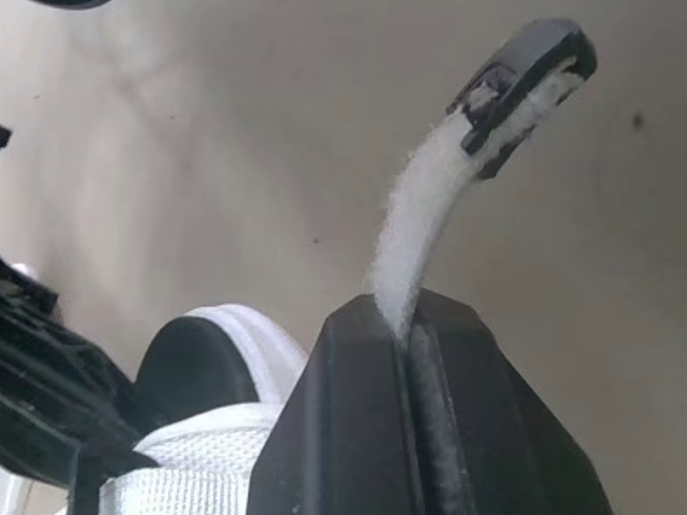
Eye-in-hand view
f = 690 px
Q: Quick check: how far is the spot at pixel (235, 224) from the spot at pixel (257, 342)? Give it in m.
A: Approx. 0.037 metres
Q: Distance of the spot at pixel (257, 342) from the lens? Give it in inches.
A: Approx. 5.9 inches
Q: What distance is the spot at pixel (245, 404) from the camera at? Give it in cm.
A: Approx. 12.8 centimetres
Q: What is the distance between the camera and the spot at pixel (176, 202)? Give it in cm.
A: Approx. 20.5 centimetres
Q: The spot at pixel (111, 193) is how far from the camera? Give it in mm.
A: Approx. 251 millimetres
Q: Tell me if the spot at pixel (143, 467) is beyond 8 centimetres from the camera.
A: Yes
